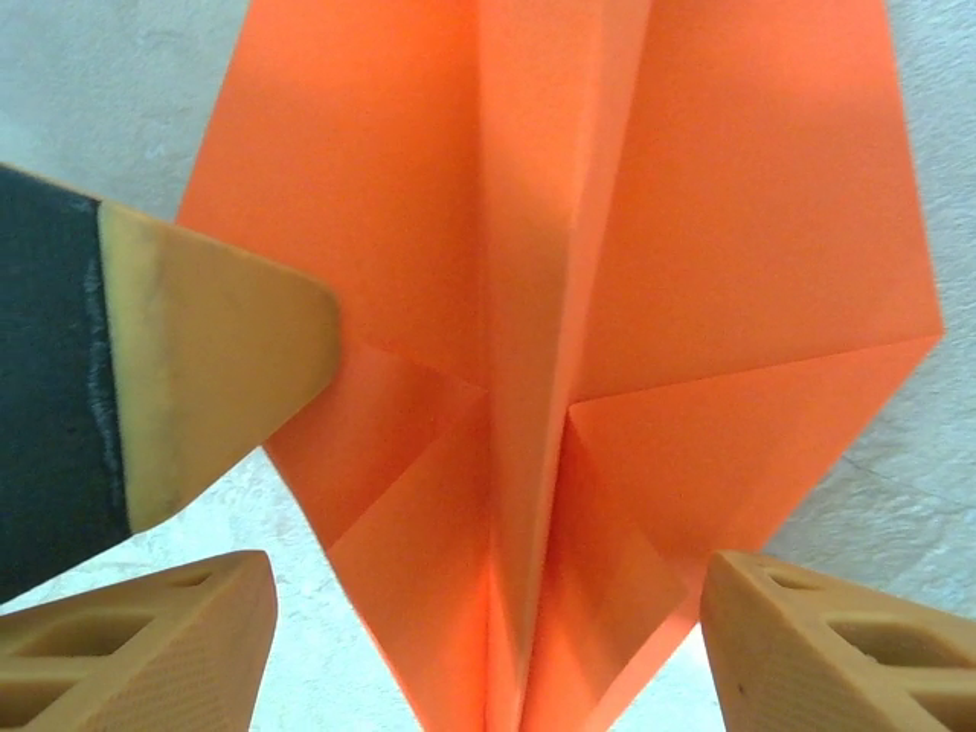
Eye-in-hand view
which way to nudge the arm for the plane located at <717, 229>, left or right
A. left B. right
B. right
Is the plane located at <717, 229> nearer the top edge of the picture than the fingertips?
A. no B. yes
B. yes
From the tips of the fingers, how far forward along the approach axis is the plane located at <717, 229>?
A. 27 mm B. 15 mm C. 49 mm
A. 27 mm
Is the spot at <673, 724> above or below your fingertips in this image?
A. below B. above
A. below
